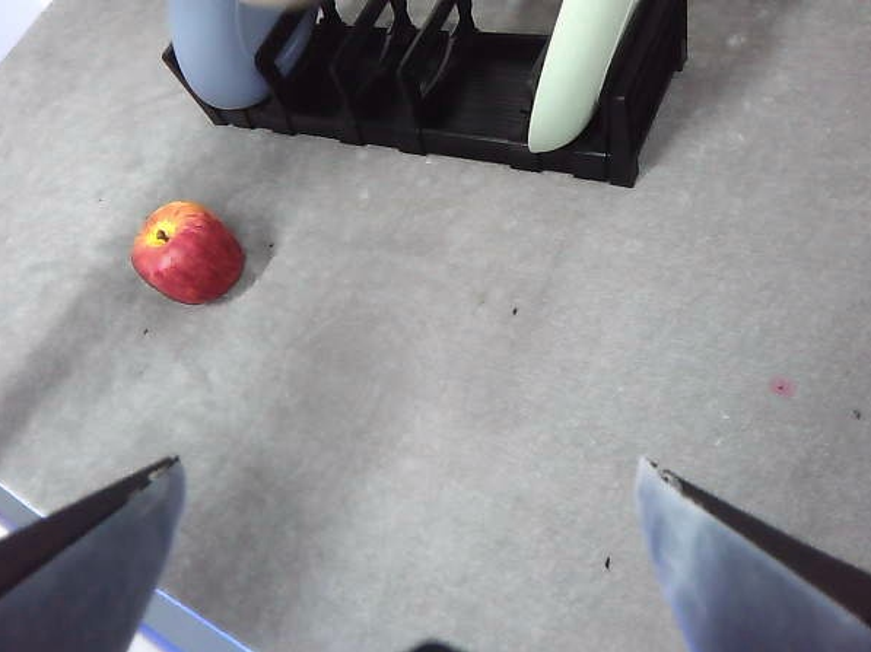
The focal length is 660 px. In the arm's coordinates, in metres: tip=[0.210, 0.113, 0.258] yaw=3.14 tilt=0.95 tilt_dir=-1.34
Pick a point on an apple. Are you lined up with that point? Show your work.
Apple: at (186, 254)
Going straight down, the gripper lands at: (565, 639)
Error right in the image ≈ -0.234 m
Error up in the image ≈ 0.251 m
Image right, in the arm's axes = (cos(yaw), sin(yaw)) = (cos(3.14), sin(3.14)) = (-1.000, 0.002)
Image up, in the arm's axes = (-sin(yaw), cos(yaw)) = (-0.002, -1.000)
Move = error right × image right + error up × image up = -0.234 × (-1.000, 0.002) + 0.251 × (-0.002, -1.000) = (0.233, -0.251) m
Target = tip + move = (0.210, 0.113) + (0.233, -0.251) = (0.443, -0.138) m
Distance to move = √(0.233² + (-0.251)²) = 0.342 m
Lined up (within 0.02 m)? 0.342 ≥ 0.02, so no
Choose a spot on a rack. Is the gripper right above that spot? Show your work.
Rack: at (432, 88)
Going straight down, the gripper lands at: (565, 639)
Error right in the image ≈ -0.057 m
Error up in the image ≈ 0.385 m
Image right, in the arm's axes = (cos(yaw), sin(yaw)) = (cos(3.14), sin(3.14)) = (-1.000, 0.002)
Image up, in the arm's axes = (-sin(yaw), cos(yaw)) = (-0.002, -1.000)
Move = error right × image right + error up × image up = -0.057 × (-1.000, 0.002) + 0.385 × (-0.002, -1.000) = (0.056, -0.385) m
Target = tip + move = (0.210, 0.113) + (0.056, -0.385) = (0.266, -0.272) m
Distance to move = √(0.056² + (-0.385)²) = 0.389 m
Lined up (within 0.02 m)? 0.389 ≥ 0.02, so no
